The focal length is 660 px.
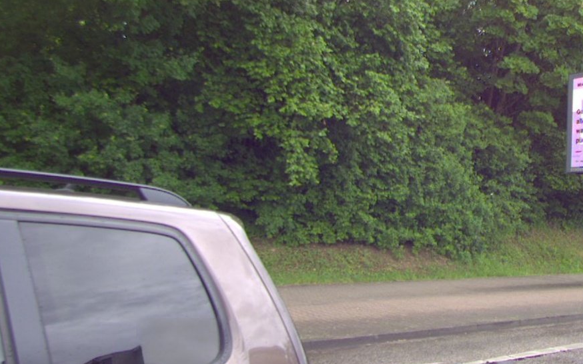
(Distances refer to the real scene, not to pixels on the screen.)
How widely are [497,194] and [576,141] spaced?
381cm

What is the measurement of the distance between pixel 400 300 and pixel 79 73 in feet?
26.1

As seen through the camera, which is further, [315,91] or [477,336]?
[315,91]

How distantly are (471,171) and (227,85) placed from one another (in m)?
8.87

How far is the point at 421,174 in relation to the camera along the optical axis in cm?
1889

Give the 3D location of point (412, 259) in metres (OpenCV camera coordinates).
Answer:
(3.57, 2.19, 19.05)

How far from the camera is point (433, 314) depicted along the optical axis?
10641 mm

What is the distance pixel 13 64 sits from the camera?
49.0 ft

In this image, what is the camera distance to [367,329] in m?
9.26

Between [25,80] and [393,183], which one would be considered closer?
[25,80]

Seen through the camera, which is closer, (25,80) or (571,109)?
(25,80)

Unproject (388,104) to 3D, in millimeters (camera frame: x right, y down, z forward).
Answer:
(2406, -1832, 16245)

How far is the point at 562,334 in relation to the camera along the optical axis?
370 inches

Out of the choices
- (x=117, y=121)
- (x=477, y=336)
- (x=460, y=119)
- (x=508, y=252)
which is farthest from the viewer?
(x=508, y=252)

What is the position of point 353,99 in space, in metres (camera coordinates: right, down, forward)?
(1.52, -1.92, 16.07)

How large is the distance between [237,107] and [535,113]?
36.8 ft

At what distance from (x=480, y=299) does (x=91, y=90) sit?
862 centimetres

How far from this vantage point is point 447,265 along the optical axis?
1906 cm

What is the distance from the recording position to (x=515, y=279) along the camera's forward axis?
657 inches

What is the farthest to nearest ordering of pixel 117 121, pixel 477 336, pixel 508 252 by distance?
pixel 508 252, pixel 117 121, pixel 477 336

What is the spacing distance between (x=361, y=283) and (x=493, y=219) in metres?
7.56

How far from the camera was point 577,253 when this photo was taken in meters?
23.2

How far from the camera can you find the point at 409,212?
61.9ft
